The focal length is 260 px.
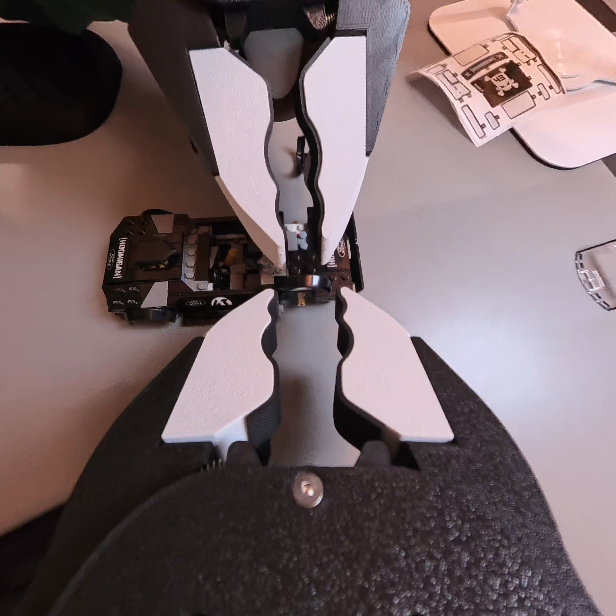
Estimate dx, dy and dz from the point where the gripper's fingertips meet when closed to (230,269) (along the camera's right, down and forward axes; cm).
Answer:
(-5.1, -1.7, 2.6)

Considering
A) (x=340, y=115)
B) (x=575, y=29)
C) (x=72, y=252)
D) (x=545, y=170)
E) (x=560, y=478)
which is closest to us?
(x=340, y=115)

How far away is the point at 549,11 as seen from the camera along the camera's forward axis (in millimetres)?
271

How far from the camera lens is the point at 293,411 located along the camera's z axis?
0.164 metres

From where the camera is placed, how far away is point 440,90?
0.247 meters

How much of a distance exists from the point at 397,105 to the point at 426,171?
0.077 m

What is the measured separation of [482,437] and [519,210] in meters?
0.225

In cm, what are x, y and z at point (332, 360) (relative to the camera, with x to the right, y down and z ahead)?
(1.6, 3.5, 17.4)

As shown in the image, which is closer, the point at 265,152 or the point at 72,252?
the point at 265,152

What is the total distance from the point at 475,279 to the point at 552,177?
125 millimetres

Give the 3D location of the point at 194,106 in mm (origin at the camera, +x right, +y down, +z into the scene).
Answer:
(-44, -79, 101)

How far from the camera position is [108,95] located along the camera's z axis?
0.230 metres

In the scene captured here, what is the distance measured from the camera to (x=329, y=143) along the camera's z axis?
113 mm

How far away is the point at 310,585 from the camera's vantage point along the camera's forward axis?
0.127ft

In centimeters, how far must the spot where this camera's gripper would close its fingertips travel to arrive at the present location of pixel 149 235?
11.1

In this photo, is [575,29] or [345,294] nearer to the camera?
[345,294]

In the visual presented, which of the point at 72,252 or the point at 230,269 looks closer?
the point at 230,269

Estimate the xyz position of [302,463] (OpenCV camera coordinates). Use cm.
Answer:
(-0.3, 9.4, 15.6)

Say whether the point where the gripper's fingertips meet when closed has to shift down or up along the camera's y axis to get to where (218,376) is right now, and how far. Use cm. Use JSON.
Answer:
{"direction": "down", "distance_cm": 2.9}

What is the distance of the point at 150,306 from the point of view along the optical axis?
154 mm

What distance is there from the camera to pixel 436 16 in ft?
0.890

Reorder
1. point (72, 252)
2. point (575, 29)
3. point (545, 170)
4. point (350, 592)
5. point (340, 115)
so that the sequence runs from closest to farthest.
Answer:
point (350, 592) < point (340, 115) < point (72, 252) < point (545, 170) < point (575, 29)

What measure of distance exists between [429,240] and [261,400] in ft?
0.609

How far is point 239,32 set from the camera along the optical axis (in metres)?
0.094

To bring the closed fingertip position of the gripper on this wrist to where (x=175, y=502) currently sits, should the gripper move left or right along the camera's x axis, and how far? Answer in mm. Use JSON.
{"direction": "left", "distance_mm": 24}

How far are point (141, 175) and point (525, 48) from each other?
1.199 feet

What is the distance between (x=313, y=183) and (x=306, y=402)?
12.7 cm
